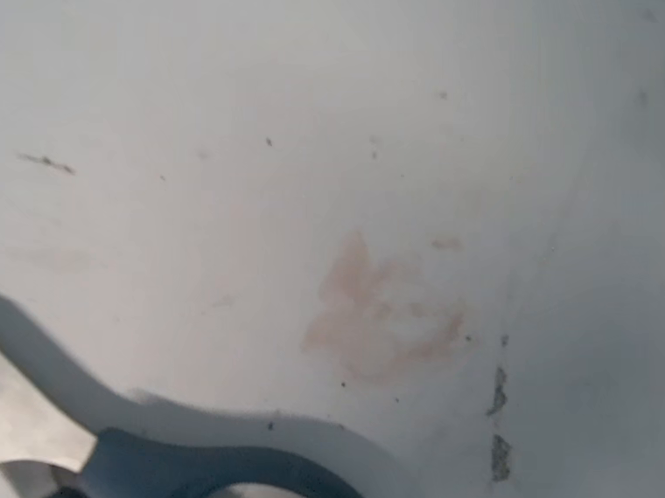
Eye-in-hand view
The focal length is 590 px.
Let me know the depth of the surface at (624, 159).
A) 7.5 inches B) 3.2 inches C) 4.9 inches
C)
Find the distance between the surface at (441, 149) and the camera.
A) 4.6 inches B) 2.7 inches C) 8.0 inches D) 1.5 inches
A)
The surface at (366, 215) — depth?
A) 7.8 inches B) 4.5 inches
B)
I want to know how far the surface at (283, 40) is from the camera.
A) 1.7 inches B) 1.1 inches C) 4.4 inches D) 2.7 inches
C)
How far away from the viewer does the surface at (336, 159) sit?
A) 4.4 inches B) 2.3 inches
A)
